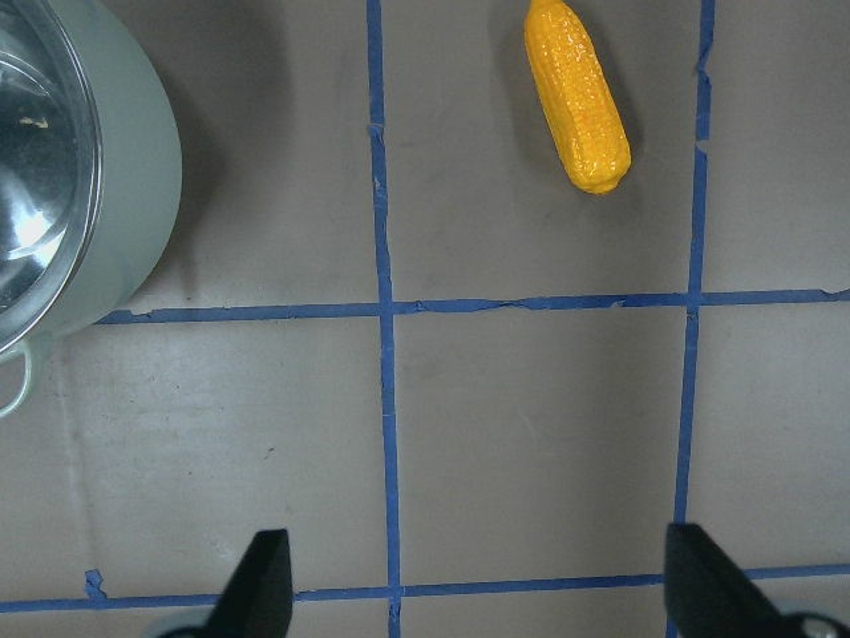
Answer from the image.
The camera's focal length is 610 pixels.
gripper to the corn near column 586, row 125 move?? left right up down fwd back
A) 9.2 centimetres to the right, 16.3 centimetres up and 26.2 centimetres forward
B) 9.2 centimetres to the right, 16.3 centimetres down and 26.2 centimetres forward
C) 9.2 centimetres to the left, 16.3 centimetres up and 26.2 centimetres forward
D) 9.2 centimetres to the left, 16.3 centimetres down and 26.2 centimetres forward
A
